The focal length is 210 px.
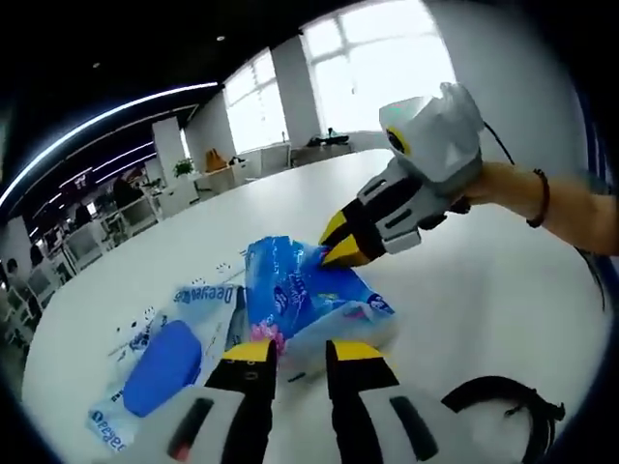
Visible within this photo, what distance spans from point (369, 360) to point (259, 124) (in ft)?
12.699

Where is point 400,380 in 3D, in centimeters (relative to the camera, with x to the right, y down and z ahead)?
(6.6, 9.4, 11.0)

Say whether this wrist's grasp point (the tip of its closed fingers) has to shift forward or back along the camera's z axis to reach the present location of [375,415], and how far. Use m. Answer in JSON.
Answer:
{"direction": "back", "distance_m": 0.078}

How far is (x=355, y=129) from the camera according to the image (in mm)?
2069

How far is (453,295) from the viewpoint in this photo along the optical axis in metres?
0.163

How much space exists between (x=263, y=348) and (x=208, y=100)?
5.664 m

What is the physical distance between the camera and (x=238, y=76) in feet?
9.376

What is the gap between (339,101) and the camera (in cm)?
199.8

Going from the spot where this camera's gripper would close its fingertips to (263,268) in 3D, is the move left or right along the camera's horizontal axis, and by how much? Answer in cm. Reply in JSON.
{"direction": "left", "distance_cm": 3.3}

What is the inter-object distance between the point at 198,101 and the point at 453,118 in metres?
5.827

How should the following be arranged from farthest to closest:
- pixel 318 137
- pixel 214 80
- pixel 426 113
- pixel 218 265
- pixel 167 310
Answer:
pixel 214 80
pixel 318 137
pixel 218 265
pixel 167 310
pixel 426 113

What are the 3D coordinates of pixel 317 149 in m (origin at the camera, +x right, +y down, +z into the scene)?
(0.121, -1.070, 2.096)

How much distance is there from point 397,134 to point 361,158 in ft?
3.512

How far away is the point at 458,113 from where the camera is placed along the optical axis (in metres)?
0.084

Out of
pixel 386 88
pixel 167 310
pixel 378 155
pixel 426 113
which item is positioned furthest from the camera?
pixel 386 88

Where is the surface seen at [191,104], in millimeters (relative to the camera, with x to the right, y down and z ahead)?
(-2909, -3581, 3677)

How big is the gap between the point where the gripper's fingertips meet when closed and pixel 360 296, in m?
0.055

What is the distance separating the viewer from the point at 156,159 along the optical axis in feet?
13.412

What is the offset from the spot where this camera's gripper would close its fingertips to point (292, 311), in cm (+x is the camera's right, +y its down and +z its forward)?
(-0.7, -0.6, 1.0)

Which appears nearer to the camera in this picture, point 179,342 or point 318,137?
point 179,342

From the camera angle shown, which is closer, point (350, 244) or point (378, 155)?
point (350, 244)

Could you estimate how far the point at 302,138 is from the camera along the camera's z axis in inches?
102.59

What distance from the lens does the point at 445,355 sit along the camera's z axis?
11.4 centimetres

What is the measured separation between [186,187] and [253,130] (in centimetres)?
166.5

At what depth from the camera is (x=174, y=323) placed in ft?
0.557

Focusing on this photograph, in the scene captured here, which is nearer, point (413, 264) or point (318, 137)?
point (413, 264)

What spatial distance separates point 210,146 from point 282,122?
273.4 centimetres
